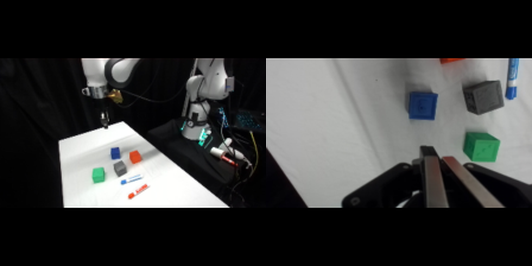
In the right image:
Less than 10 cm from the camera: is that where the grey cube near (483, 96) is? no
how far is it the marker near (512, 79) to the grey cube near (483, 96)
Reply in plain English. Roughly 9 cm.
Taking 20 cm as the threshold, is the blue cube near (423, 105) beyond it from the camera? yes
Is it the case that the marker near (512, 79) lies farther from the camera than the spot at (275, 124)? no
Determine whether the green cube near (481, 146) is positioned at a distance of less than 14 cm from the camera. no
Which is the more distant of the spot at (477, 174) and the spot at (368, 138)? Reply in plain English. The spot at (368, 138) is deeper.
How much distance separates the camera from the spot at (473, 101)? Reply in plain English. 31 cm from the camera.
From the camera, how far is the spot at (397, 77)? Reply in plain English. The depth is 33 cm.
